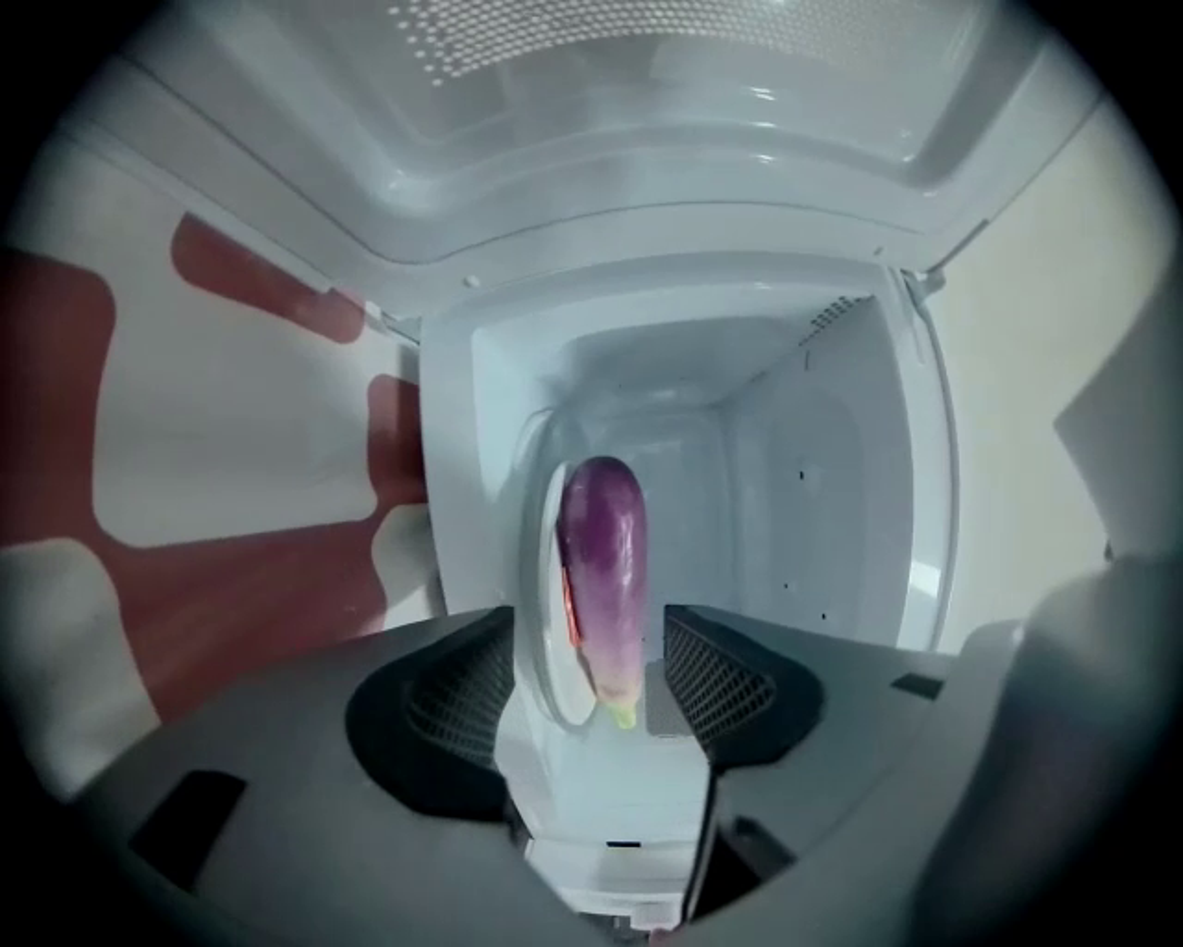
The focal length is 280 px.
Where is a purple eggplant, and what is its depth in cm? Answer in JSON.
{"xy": [601, 515], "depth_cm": 13.1}
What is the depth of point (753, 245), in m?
0.072
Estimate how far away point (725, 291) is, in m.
0.093
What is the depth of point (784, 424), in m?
0.197
